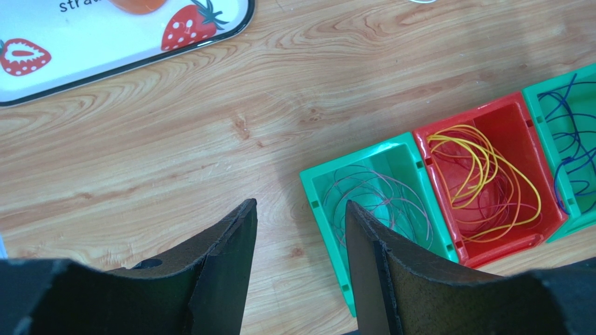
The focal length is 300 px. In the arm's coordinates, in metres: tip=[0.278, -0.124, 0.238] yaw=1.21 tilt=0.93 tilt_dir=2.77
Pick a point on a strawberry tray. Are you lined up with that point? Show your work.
Strawberry tray: at (75, 41)
Spot straight below the gripper: (299, 194)
Gap right in the image ~ -0.280 m
Gap up in the image ~ 0.188 m
Image right, in the arm's axes = (cos(yaw), sin(yaw)) = (cos(1.21), sin(1.21)) = (0.353, 0.936)
Image up, in the arm's axes = (-sin(yaw), cos(yaw)) = (-0.936, 0.353)
Move = gap right * image right + gap up * image up = -0.280 * (0.353, 0.936) + 0.188 * (-0.936, 0.353) = (-0.275, -0.196) m
New position = tip + move = (0.278, -0.124) + (-0.275, -0.196) = (0.003, -0.320) m
Distance to move = sqrt((-0.275)**2 + (-0.196)**2) = 0.338 m
Lined up (within 0.02 m)? 0.338 >= 0.02, so no
